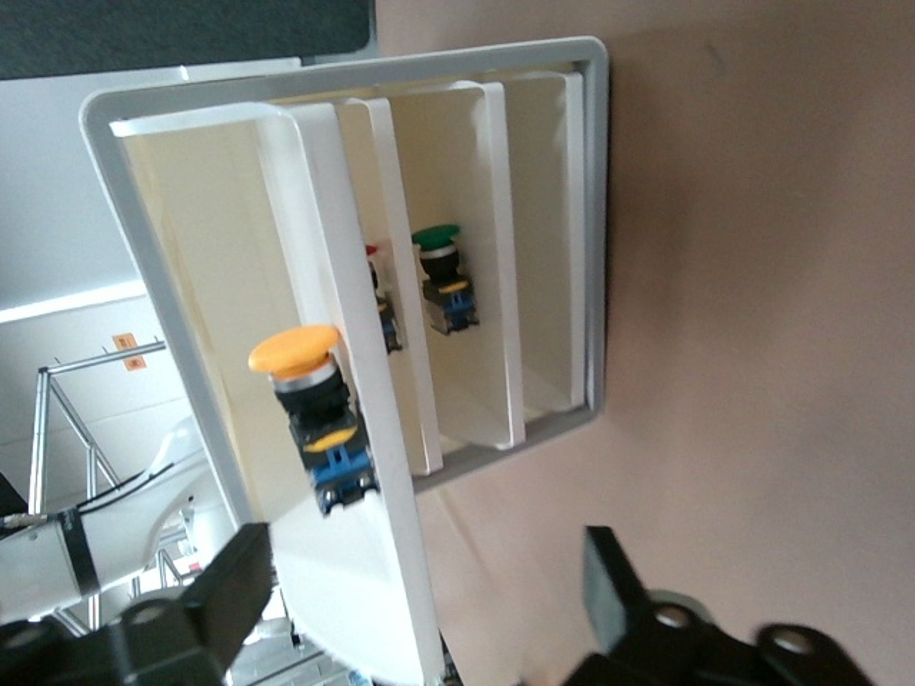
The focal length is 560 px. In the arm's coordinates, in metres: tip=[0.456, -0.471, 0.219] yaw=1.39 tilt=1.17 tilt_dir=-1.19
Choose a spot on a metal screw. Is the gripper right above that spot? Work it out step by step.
Metal screw: at (789, 639)
Going straight down, the gripper lands at: (880, 355)
Offset right in the image ≈ 0.075 m (measured parallel to the ground, though from here the point appears left of the landing spot)
Offset up in the image ≈ 0.045 m (measured parallel to the ground, though from here the point appears below the landing spot)
Image right, in the arm's axes = (cos(yaw), sin(yaw)) = (cos(1.39), sin(1.39)) = (0.180, 0.984)
Image up, in the arm's axes = (-sin(yaw), cos(yaw)) = (-0.984, 0.180)
Move = offset right · image right + offset up · image up = 0.075 · (0.180, 0.984) + 0.045 · (-0.984, 0.180) = (-0.031, 0.082) m
Goal = tip + move = (0.456, -0.471) + (-0.031, 0.082) = (0.425, -0.389) m
Distance to move = √((-0.031)² + 0.082²) = 0.088 m
Lined up (within 0.02 m)? 0.088 ≥ 0.02, so no
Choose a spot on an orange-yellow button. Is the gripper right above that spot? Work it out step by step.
Orange-yellow button: at (296, 350)
Going straight down, the gripper lands at: (880, 355)
Offset right in the image ≈ -0.154 m
Offset up in the image ≈ -0.016 m
Image right, in the arm's axes = (cos(yaw), sin(yaw)) = (cos(1.39), sin(1.39)) = (0.180, 0.984)
Image up, in the arm's axes = (-sin(yaw), cos(yaw)) = (-0.984, 0.180)
Move = offset right · image right + offset up · image up = -0.154 · (0.180, 0.984) + (-0.016) · (-0.984, 0.180) = (-0.012, -0.154) m
Goal = tip + move = (0.456, -0.471) + (-0.012, -0.154) = (0.444, -0.625) m
Distance to move = √((-0.012)² + (-0.154)²) = 0.154 m
Lined up (within 0.02 m)? 0.154 ≥ 0.02, so no
